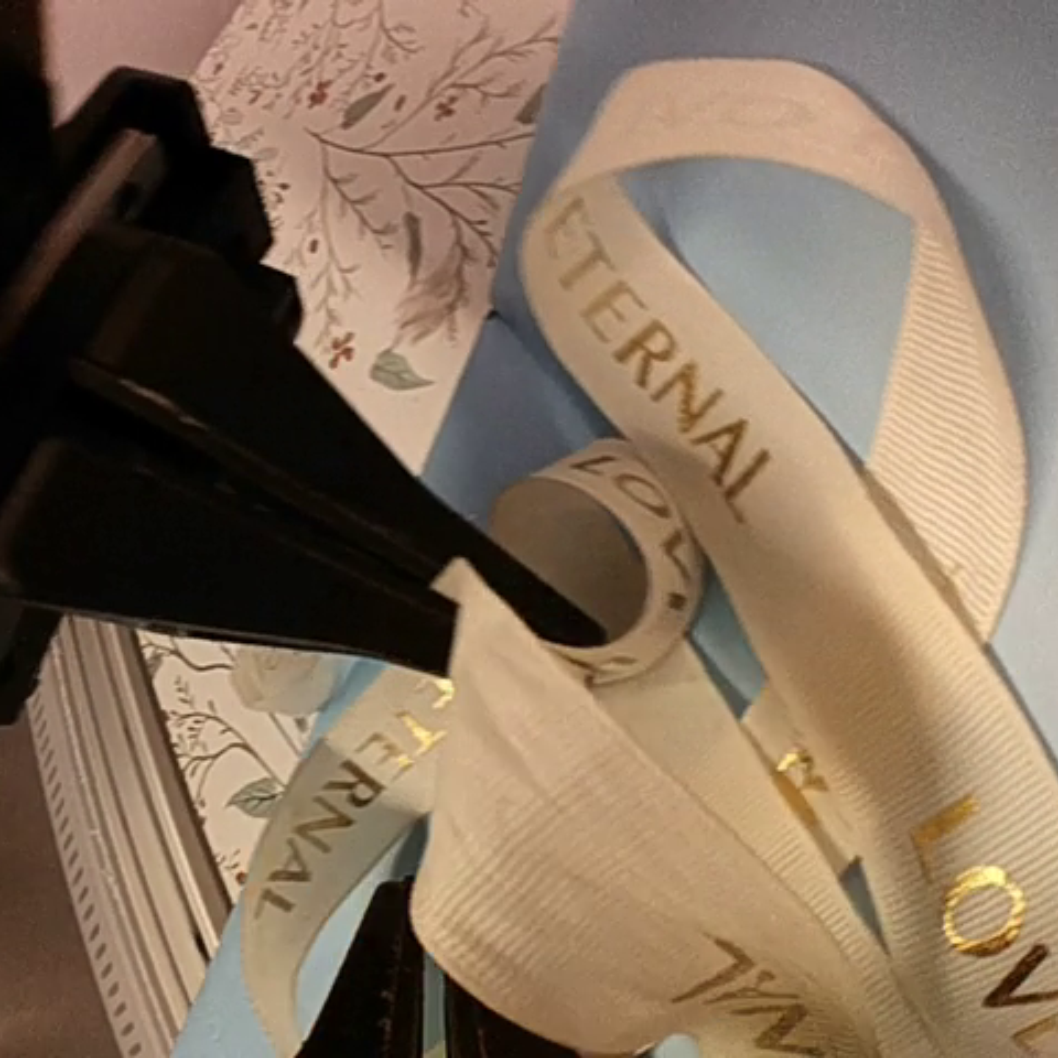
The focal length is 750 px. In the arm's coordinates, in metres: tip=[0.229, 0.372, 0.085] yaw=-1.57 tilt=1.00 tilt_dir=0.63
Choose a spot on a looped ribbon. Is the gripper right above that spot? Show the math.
Looped ribbon: pixel (624, 887)
Where the gripper would land: (674, 839)
Error right in the image ~ 0.038 m, ignoring height (the point only appears left of the landing spot because of the viewpoint)
Error up in the image ~ 0.009 m, ignoring height (the point only appears below the landing spot because of the viewpoint)
Image right, in the arm's axes = (cos(yaw), sin(yaw)) = (cos(-1.57), sin(-1.57)) = (0.001, -1.000)
Image up, in the arm's axes = (-sin(yaw), cos(yaw)) = (1.000, 0.001)
Move = error right * image right + error up * image up = 0.038 * (0.001, -1.000) + 0.009 * (1.000, 0.001) = (0.009, -0.038) m
Goal = tip + move = (0.229, 0.372) + (0.009, -0.038) = (0.238, 0.334) m
Length of the move = sqrt(0.009**2 + (-0.038)**2) = 0.039 m
Lined up (within 0.02 m)? 0.039 >= 0.02, so no
